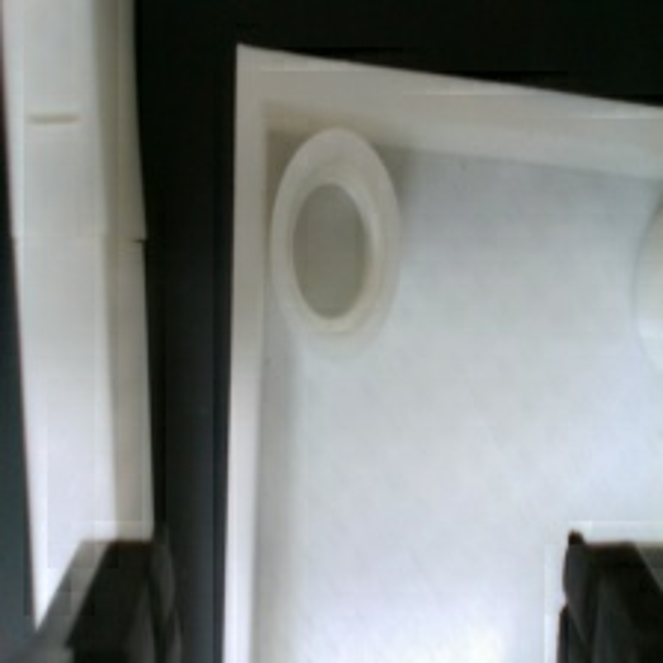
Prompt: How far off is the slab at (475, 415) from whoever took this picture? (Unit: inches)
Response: Close to 5.5 inches.

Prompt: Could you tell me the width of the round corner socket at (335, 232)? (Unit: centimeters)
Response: Just about 3.6 centimeters.

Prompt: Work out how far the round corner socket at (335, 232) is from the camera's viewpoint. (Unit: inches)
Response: That's 5.2 inches.

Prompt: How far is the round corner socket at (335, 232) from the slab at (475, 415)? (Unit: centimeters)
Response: About 5.1 centimeters.

